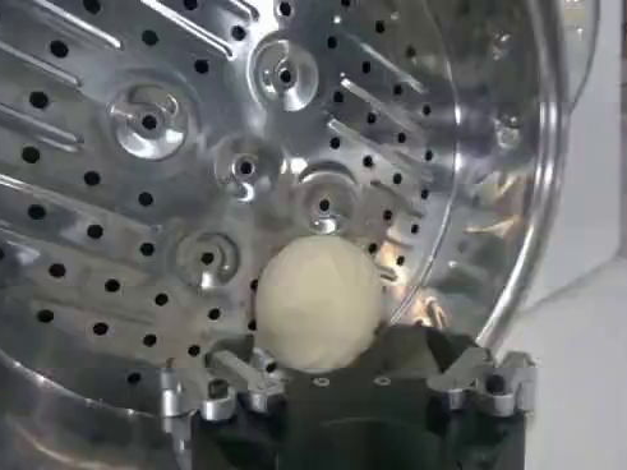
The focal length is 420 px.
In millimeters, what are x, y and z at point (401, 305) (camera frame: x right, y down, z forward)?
(57, 45, 270)

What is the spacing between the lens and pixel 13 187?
0.18 meters

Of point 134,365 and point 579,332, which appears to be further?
point 579,332

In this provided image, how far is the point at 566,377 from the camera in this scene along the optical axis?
1.455ft

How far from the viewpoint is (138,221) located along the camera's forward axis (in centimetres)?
20.6

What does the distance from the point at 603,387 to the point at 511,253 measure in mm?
303

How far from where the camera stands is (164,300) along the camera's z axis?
8.73 inches

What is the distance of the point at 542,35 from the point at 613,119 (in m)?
0.46

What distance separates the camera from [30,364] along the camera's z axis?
198 millimetres

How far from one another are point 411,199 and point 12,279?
21.4 centimetres

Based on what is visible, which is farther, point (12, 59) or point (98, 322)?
point (98, 322)

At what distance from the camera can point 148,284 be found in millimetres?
214

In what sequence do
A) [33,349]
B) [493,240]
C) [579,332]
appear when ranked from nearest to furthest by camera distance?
[33,349]
[493,240]
[579,332]

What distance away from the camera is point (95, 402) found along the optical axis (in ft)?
0.70

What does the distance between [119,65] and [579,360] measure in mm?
517

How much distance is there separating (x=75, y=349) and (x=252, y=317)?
0.09 meters

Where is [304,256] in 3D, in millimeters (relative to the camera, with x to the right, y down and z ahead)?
(-5, 11, 225)

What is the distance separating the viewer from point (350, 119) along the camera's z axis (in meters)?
0.24

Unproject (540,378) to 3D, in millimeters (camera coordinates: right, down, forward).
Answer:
(249, 157, 451)

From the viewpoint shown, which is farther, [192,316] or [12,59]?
[192,316]

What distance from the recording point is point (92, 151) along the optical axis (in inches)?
7.53

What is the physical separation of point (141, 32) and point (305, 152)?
0.10m

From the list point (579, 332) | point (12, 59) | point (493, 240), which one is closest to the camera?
point (12, 59)
